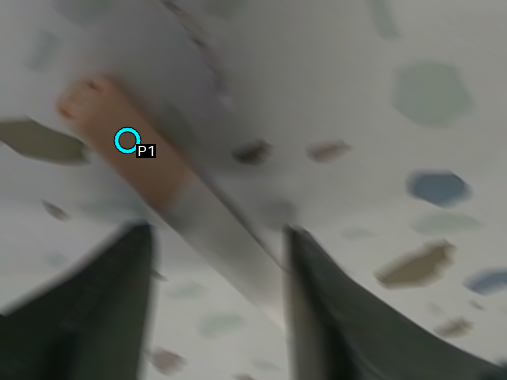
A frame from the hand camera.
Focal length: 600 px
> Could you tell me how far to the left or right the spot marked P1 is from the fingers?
17 millimeters left, roughly.
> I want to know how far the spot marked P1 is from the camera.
121 millimeters.
